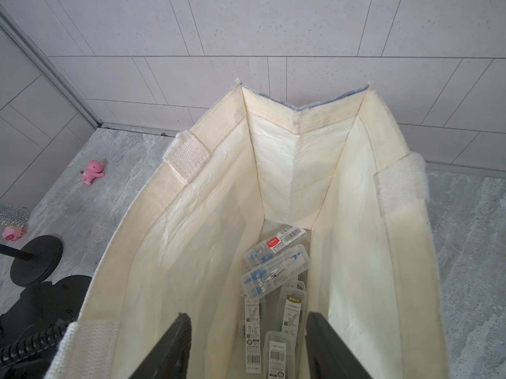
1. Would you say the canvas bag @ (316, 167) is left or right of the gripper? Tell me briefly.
Should be right.
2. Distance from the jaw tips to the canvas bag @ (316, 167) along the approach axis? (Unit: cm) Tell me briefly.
Close to 20.0 centimetres.
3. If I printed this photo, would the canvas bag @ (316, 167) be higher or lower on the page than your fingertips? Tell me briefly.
The canvas bag @ (316, 167) is higher in the photo.
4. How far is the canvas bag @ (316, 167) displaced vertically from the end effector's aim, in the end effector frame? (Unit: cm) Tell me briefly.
Around 0.1 centimetres up, I think.
